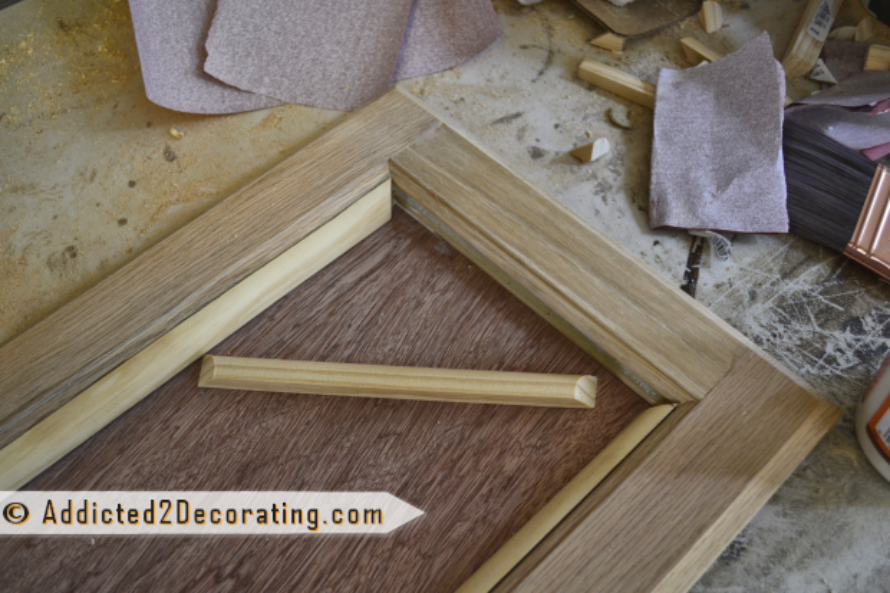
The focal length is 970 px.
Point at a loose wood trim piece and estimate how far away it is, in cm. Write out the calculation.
Position in the image: (399, 382)
Edges: (201, 371), (595, 394)
Apparent size = sqrt((595 - 201)^2 + (394 - 371)^2) = 395 px
Real size: about 17.9 cm
Depth = focal length * real size / apparent size = 970 * 17.9 / 395 = 44.0 cm
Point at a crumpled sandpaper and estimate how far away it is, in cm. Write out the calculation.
Position in the image: (721, 145)
Edges: (708, 229), (750, 40)
Apparent size = sqrt((750 - 708)^2 + (229 - 40)^2) = 194 px
Real size: about 10.3 cm
Depth = focal length * real size / apparent size = 970 * 10.3 / 194 = 51.5 cm
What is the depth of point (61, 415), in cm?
42.0
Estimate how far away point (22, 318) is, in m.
0.455
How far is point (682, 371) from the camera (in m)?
0.433
